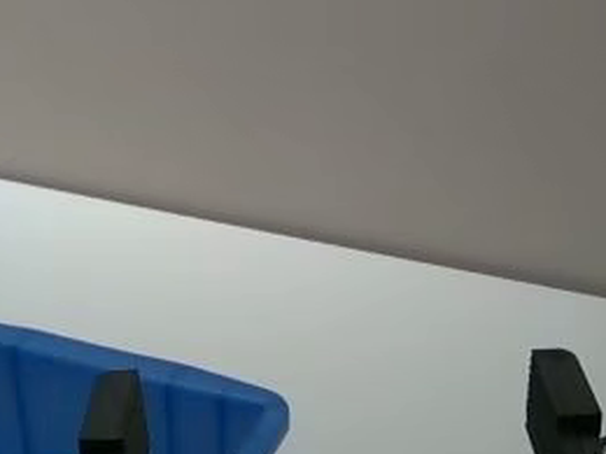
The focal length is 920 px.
### Estimate the true distance between the spot at pixel (x=264, y=159) and the spot at pixel (x=455, y=289). Roughly is fine. Say it as you would aloud.
sixteen centimetres

### What distance is the spot at pixel (x=171, y=22) from the camera at? Roughly is fine. Say it as you would aloud.
fifty-nine centimetres

### Give the 3D distance separating the spot at pixel (x=171, y=22) and the spot at pixel (x=138, y=54). Roughly is fine. Say it as you would aloud.
four centimetres

### Depth to the spot at pixel (x=19, y=282), please. Roughly is fine. Say it as you would aloud.
fifty-seven centimetres

